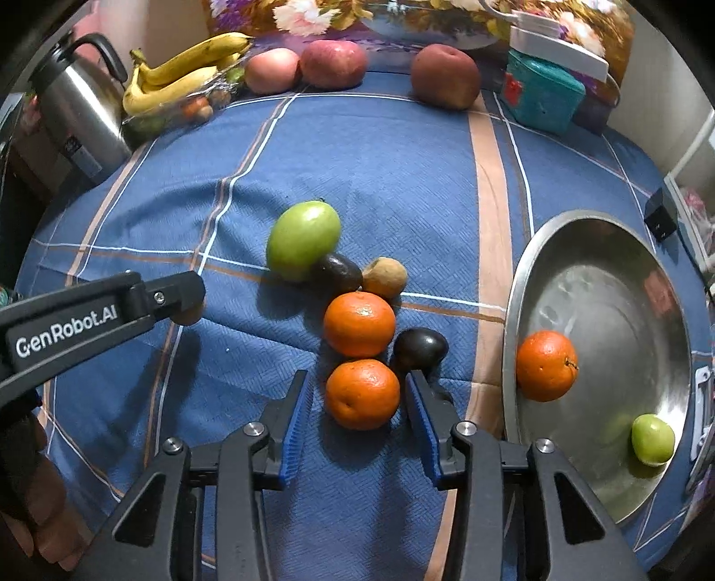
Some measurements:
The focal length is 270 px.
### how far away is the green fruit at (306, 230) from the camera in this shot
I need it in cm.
Looks like 14.5 cm.

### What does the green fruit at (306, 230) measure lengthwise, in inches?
2.0 in.

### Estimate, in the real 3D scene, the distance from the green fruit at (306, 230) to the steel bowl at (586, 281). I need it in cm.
The distance is about 21.0 cm.

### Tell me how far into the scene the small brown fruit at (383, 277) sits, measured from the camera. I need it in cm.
Looks like 14.7 cm.

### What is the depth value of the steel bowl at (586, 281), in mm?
Looks like 158 mm.

